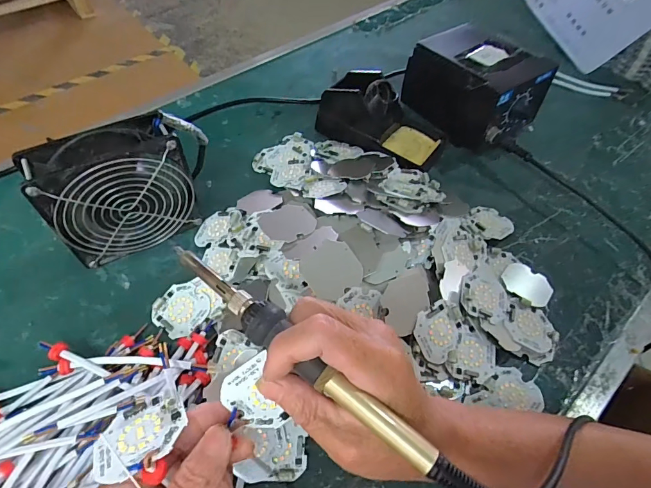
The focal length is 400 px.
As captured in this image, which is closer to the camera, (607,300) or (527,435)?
(527,435)

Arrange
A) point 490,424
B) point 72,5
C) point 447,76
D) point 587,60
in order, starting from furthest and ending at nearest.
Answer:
1. point 72,5
2. point 587,60
3. point 447,76
4. point 490,424

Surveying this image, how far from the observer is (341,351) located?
0.183 m

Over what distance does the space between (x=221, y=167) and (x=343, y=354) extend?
0.347m

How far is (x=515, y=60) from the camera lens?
47.2 cm

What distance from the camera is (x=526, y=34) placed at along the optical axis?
0.676 metres

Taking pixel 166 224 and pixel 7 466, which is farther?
pixel 166 224

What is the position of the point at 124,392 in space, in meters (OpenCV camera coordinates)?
(-0.153, 0.113, 0.302)

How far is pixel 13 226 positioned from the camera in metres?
0.407

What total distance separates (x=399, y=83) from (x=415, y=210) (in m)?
0.251

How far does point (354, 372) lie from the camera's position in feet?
0.620

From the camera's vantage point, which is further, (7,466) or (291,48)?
(291,48)

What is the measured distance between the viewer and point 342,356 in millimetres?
184

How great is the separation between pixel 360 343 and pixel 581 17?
2.235 feet

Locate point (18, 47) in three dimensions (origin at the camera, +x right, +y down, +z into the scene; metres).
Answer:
(-1.453, -0.928, 1.876)

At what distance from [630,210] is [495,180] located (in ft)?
0.507

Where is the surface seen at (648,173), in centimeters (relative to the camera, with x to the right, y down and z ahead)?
(40.4, -8.8, 49.6)

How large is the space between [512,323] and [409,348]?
0.103 metres

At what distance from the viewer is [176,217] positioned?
38.7 centimetres

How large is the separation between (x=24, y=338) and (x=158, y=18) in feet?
6.941

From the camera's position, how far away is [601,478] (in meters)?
0.253

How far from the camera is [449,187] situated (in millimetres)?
464

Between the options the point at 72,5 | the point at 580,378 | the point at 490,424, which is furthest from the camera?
the point at 72,5
